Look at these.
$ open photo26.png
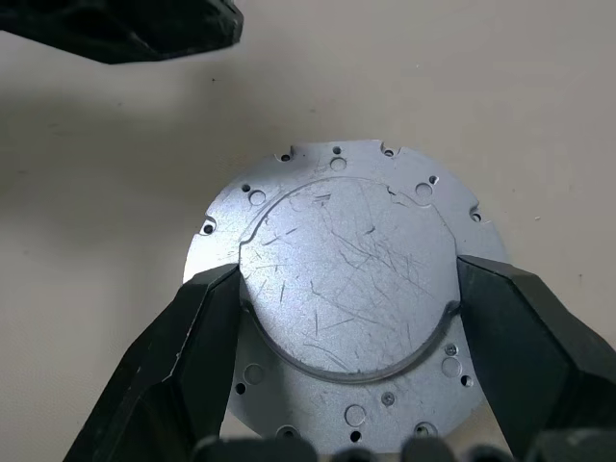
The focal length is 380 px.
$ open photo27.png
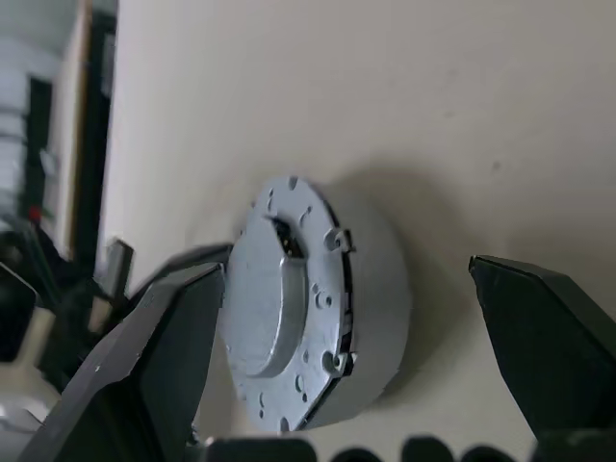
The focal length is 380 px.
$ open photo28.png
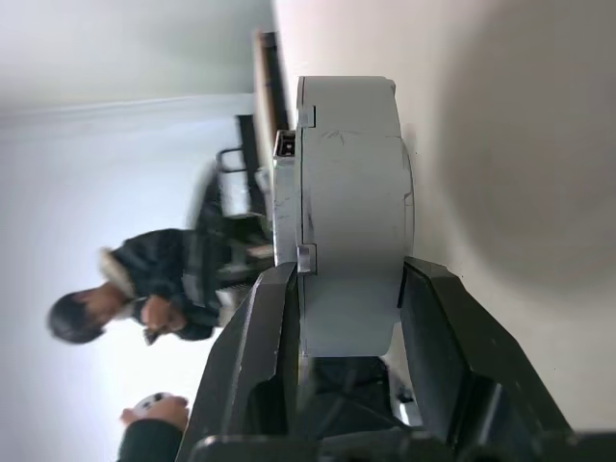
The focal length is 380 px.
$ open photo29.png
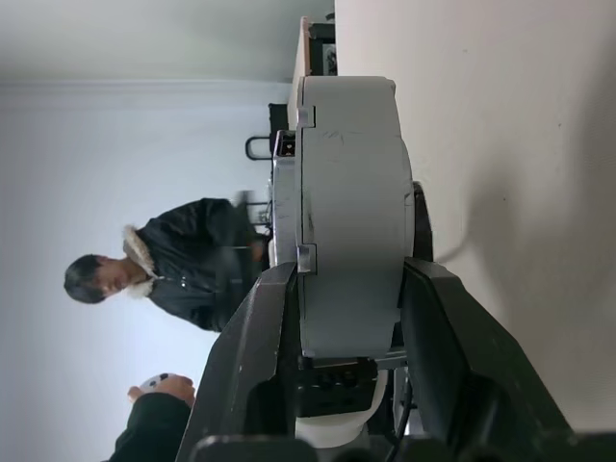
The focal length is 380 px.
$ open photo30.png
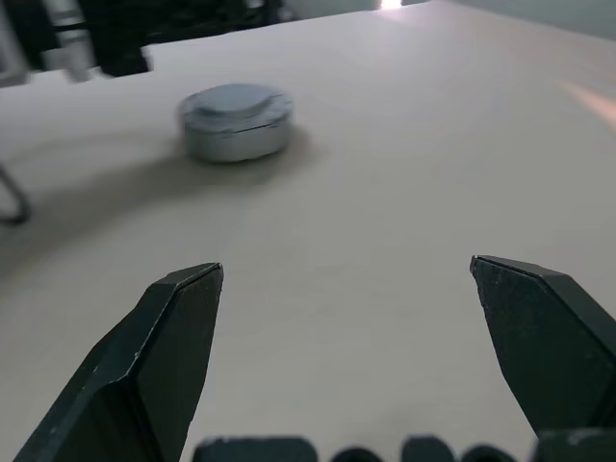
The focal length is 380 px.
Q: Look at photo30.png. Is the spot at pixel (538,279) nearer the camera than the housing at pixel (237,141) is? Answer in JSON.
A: {"value": true}
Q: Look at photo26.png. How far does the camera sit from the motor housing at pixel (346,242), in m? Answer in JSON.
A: {"value_m": 0.101}
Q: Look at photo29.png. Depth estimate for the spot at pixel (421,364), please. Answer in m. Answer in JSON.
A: {"value_m": 0.078}
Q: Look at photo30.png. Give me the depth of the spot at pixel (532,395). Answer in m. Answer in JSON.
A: {"value_m": 0.077}
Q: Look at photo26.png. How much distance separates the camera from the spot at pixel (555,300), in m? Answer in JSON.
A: {"value_m": 0.071}
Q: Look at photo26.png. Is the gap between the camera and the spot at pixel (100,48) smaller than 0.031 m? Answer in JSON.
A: {"value": false}
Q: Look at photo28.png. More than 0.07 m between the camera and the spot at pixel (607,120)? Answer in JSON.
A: {"value": true}
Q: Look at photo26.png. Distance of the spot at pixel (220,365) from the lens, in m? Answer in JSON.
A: {"value_m": 0.082}
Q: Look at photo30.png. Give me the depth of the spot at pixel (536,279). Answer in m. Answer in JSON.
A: {"value_m": 0.078}
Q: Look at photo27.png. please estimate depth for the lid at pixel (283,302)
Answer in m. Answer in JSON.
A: {"value_m": 0.124}
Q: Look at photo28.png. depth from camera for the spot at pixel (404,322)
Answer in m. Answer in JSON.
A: {"value_m": 0.090}
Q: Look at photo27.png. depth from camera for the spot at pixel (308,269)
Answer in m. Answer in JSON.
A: {"value_m": 0.120}
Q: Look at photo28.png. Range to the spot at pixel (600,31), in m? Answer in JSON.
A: {"value_m": 0.094}
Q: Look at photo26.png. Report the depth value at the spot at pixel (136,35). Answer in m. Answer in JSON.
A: {"value_m": 0.073}
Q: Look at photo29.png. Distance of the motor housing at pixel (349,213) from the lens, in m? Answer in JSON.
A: {"value_m": 0.089}
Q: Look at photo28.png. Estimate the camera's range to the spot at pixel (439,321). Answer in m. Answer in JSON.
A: {"value_m": 0.071}
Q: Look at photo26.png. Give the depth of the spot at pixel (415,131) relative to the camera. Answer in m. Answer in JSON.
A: {"value_m": 0.150}
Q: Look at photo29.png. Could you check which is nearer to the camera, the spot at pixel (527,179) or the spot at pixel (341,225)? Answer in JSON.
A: {"value": "spot at pixel (341,225)"}
